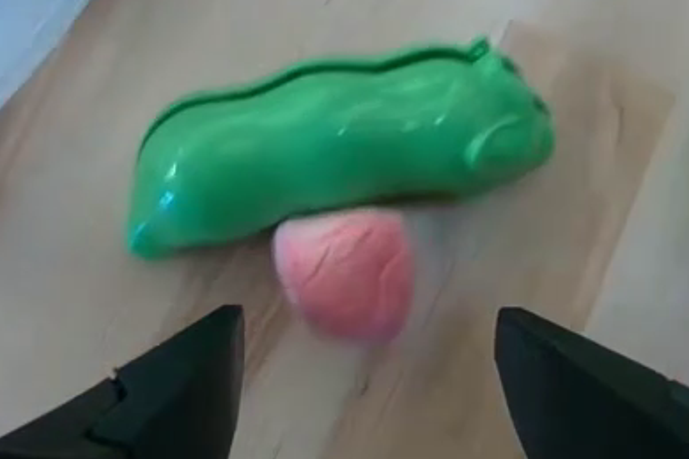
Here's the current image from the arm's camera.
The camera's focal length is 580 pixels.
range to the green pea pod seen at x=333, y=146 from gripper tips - 4.0 centimetres.
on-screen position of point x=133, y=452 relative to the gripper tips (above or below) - Below.
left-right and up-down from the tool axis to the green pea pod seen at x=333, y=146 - Left 0.7 centimetres, then up 3.0 centimetres.
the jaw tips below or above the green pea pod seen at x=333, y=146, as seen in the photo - Below.
